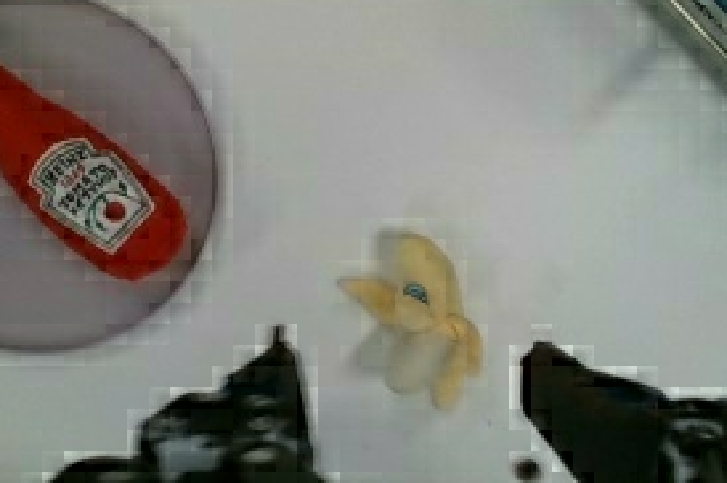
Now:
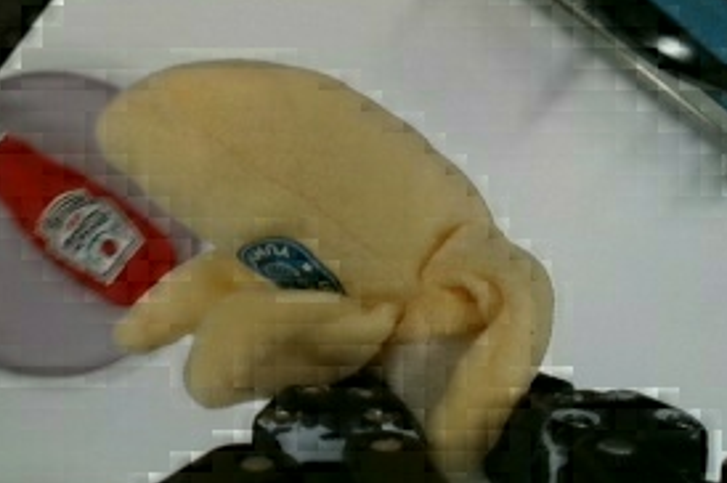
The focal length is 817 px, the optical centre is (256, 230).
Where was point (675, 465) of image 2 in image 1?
on the gripper
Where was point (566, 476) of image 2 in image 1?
on the gripper
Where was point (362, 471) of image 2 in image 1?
on the gripper
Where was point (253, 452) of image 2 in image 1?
on the gripper
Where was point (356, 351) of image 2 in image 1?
moved
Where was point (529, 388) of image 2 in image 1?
on the gripper
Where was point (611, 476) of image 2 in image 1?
on the gripper
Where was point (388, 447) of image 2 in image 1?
on the gripper
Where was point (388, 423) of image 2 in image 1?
on the gripper
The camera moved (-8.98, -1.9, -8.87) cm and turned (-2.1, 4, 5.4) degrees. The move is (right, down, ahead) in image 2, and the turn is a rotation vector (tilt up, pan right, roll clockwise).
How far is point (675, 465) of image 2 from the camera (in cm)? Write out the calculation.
Match in image 1: it moves with the camera, so can't triangulate
Depth ≈ 11.1 cm
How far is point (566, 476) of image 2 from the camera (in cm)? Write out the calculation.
Match in image 1: it moves with the camera, so can't triangulate
Depth ≈ 12.2 cm
